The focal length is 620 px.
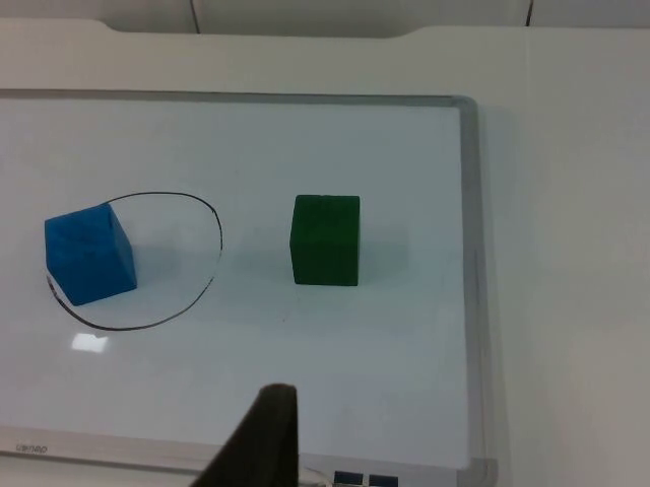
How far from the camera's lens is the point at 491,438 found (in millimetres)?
386

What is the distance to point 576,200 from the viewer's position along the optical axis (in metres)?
0.51

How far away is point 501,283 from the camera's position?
0.46 metres

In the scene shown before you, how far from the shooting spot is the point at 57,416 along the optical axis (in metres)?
0.42

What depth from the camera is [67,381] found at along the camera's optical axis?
434mm

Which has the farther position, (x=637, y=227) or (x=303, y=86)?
(x=303, y=86)

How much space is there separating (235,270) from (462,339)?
0.18 metres

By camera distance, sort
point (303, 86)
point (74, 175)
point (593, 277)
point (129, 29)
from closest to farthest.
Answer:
point (593, 277), point (74, 175), point (303, 86), point (129, 29)

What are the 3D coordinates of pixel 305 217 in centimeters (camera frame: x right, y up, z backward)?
(-1.3, 3.2, -44.5)

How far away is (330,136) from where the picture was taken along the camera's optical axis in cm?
58.3

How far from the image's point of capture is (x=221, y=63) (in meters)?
0.69

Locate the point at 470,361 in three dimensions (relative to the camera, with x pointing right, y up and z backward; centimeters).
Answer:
(10.0, -6.8, -42.1)

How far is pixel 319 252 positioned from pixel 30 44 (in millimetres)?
526

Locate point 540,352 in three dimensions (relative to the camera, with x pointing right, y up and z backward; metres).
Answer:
(0.148, -0.062, -0.424)

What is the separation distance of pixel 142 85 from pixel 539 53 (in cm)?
42.0

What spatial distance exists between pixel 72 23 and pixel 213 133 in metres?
0.31

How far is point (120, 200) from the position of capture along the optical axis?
0.55 meters

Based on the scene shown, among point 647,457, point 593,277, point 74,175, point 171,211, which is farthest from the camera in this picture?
point 74,175

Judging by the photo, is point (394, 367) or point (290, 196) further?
point (290, 196)

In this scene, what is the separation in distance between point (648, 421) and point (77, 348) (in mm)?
387

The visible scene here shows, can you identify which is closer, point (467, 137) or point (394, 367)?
point (394, 367)

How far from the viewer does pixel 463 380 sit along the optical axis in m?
0.41

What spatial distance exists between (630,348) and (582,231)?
0.352 ft
